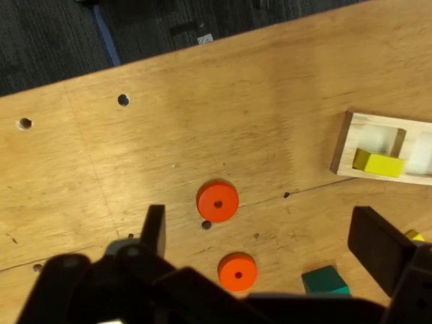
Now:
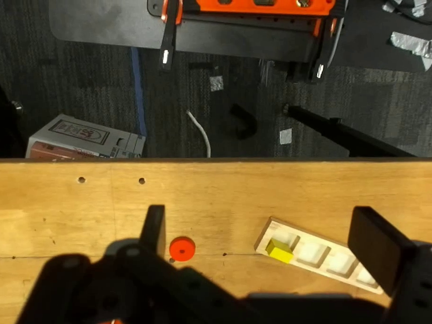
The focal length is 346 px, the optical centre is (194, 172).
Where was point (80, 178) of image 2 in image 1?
[23, 121]
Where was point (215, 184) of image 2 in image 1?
[244, 76]
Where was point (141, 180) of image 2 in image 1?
[122, 99]
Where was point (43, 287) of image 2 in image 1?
on the gripper
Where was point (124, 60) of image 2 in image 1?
[96, 45]
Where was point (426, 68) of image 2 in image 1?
out of view
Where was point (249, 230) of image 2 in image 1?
[318, 142]
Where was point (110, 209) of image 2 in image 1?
[87, 164]
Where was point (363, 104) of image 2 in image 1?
hidden
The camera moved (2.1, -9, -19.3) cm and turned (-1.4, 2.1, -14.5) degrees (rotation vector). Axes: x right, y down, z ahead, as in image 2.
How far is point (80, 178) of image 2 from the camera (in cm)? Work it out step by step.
In image 1: (23, 121)
Lens distortion: small
Without the rotation = (23, 121) rotated by (1.4, -2.1, 14.5) degrees = (26, 68)
Disparity in y = 68 − 178 = -110 px
Pixels from centre = 68 − 172 = -104 px
Depth = (focal length × move down − pixels from centre × move ahead) ÷ disparity = (346 × (-9) − (-104) × (-19.3)) ÷ (-110) = (-3114 − 2007.2) ÷ (-110) = -5121.2 ÷ (-110) = 46.6 cm
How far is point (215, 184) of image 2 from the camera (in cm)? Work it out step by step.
In image 1: (244, 76)
Lens distortion: small
Without the rotation = (244, 76) rotated by (1.4, -2.1, 14.5) degrees = (255, 82)
Disparity in y = 82 − 184 = -102 px
Pixels from centre = 82 − 172 = -90 px
Depth = (focal length × move down − pixels from centre × move ahead) ÷ disparity = (346 × (-9) − (-90) × (-19.3)) ÷ (-102) = (-3114 − 1737) ÷ (-102) = -4851 ÷ (-102) = 47.6 cm
